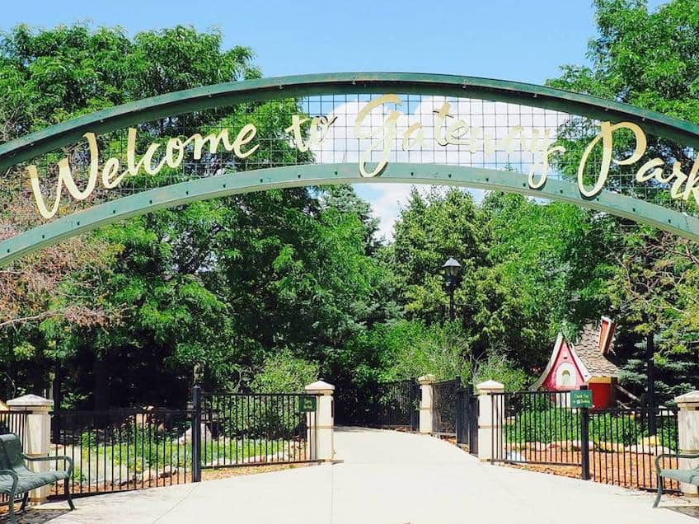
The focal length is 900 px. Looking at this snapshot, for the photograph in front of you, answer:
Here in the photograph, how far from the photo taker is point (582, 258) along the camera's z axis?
30.3 meters

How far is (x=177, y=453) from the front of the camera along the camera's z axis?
18884 mm

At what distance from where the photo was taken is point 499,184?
31.5ft

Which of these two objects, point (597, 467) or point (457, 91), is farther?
point (597, 467)

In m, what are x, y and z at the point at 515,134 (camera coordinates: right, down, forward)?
(1.81, -1.37, 9.77)

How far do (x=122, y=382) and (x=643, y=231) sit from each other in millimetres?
20021

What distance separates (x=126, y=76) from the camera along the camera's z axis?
94.3 feet

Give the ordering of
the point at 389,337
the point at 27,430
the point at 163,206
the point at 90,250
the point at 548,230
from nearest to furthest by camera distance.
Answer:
the point at 163,206
the point at 27,430
the point at 90,250
the point at 548,230
the point at 389,337

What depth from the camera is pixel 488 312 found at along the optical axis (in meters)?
46.1

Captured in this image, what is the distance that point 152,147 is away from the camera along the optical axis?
906 cm

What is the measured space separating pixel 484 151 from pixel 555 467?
9306mm

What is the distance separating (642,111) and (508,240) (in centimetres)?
3269

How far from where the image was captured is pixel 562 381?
62.8 ft

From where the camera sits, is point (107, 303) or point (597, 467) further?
point (107, 303)

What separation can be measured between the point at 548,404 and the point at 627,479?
635cm

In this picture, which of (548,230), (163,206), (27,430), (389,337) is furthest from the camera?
(389,337)

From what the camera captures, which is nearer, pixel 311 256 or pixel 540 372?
pixel 311 256

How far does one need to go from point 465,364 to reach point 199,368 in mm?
9384

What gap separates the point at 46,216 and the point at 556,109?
5638 mm

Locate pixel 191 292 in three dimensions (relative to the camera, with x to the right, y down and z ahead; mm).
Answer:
(-4630, 931, 26619)

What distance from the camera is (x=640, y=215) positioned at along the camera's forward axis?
948 cm

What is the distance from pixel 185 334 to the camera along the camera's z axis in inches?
1081

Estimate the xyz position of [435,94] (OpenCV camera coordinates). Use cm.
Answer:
(95, -183, 997)
